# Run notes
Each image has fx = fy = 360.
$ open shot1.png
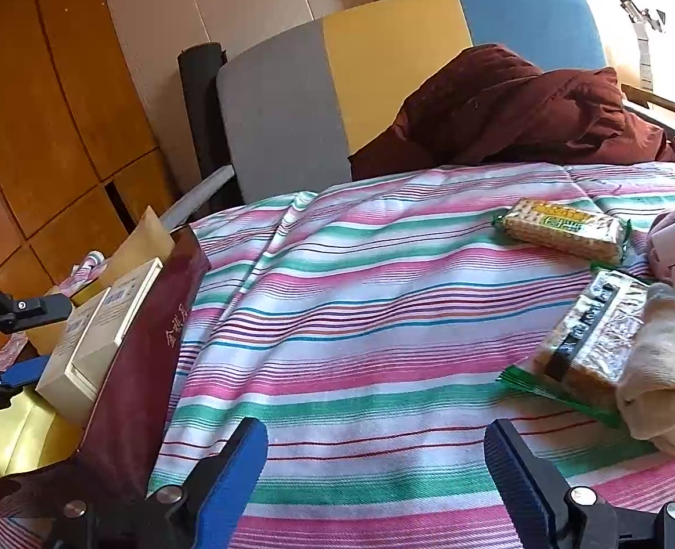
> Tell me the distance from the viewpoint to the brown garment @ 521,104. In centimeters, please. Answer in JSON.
{"value_cm": 30.8}
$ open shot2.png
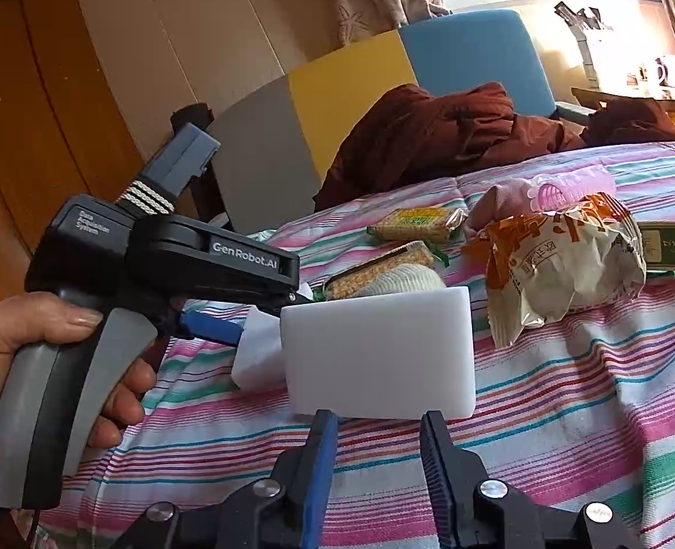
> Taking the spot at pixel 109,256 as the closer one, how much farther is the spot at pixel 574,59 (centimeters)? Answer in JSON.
{"value_cm": 79.9}
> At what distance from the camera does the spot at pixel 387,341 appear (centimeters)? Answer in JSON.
{"value_cm": 15.7}
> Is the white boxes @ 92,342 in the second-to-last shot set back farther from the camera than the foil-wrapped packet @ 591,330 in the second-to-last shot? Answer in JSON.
{"value": true}
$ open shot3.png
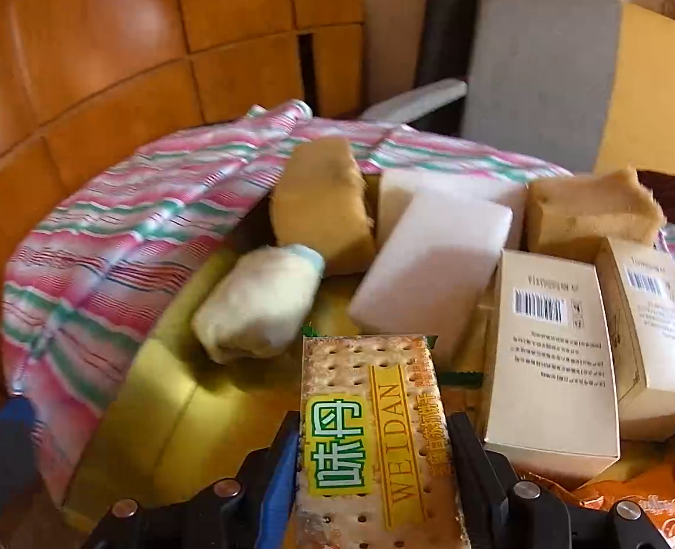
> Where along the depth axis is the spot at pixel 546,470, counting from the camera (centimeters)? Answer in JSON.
{"value_cm": 9.0}
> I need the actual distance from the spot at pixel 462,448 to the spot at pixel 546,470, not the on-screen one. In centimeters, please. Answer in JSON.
{"value_cm": 3.8}
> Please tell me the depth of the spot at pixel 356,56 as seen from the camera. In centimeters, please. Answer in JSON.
{"value_cm": 115.5}
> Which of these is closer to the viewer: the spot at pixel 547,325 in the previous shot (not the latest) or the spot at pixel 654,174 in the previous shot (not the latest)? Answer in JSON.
{"value": "spot at pixel 547,325 in the previous shot (not the latest)"}
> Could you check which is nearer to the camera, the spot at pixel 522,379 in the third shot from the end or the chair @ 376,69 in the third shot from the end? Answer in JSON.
{"value": "spot at pixel 522,379 in the third shot from the end"}
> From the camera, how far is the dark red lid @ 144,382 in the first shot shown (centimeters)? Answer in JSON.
{"value_cm": 18.7}
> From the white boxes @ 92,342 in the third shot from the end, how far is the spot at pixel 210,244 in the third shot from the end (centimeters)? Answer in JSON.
{"value_cm": 23.4}
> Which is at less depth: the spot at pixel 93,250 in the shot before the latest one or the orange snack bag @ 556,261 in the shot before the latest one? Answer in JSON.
{"value": "spot at pixel 93,250 in the shot before the latest one"}
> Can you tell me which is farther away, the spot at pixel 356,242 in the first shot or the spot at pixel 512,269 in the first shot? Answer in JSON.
{"value": "spot at pixel 356,242 in the first shot"}
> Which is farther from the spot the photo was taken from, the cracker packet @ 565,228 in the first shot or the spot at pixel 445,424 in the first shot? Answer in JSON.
{"value": "cracker packet @ 565,228 in the first shot"}
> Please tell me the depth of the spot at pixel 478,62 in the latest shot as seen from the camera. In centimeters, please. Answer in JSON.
{"value_cm": 77.4}
